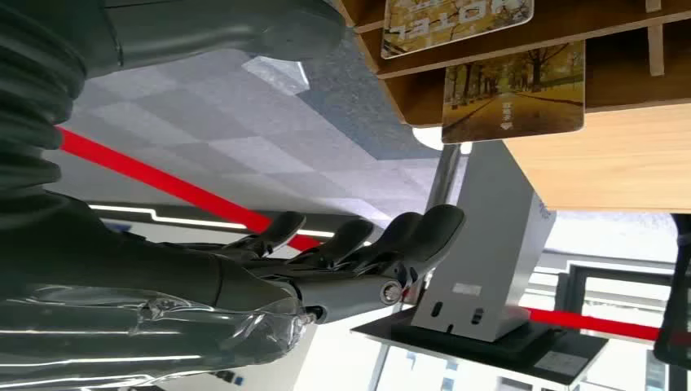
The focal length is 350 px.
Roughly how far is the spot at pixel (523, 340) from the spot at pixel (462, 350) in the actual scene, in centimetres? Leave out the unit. 18.0
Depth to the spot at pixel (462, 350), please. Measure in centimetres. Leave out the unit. 78.9
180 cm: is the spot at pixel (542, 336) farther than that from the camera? no
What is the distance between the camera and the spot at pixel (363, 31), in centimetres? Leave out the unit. 16.2
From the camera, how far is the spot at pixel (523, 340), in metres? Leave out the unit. 0.848
